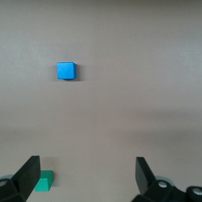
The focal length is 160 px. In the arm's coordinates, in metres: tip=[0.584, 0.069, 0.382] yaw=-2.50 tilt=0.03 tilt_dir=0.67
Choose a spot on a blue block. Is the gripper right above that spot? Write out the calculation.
Blue block: at (66, 70)
Going straight down, the gripper lands at: (99, 106)
Error right in the picture ≈ -0.094 m
Error up in the picture ≈ 0.114 m
Picture right, in the arm's axes = (cos(yaw), sin(yaw)) = (cos(-2.50), sin(-2.50)) = (-0.801, -0.598)
Picture up, in the arm's axes = (-sin(yaw), cos(yaw)) = (0.598, -0.801)
Move = error right × picture right + error up × picture up = -0.094 × (-0.801, -0.598) + 0.114 × (0.598, -0.801) = (0.143, -0.035) m
Target = tip + move = (0.584, 0.069) + (0.143, -0.035) = (0.727, 0.034) m
Length of the move = √(0.143² + (-0.035)²) = 0.147 m
Lined up (within 0.02 m)? 0.147 ≥ 0.02, so no
